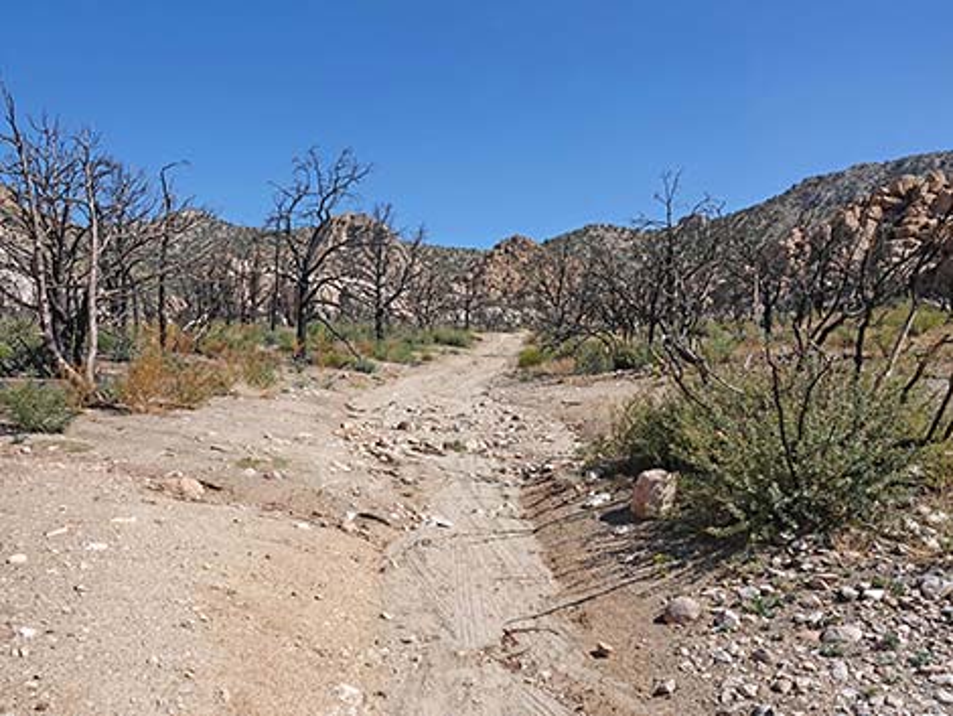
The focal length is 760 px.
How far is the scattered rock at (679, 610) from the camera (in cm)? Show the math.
Endpoints: (662, 611), (701, 611)
Real span ~ 24.6 cm
Span in the image = 701 - 662 = 39 px
Distance = focal length * real span / span in the image = 760 * 24.6 / 39 = 479.4 cm
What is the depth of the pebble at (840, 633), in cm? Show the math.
Endpoints: (823, 633), (862, 635)
Real span ~ 21.8 cm
Span in the image = sqrt((862 - 823)**2 + (635 - 633)**2) = 39 px
Distance = focal length * real span / span in the image = 760 * 21.8 / 39 = 424.8 cm
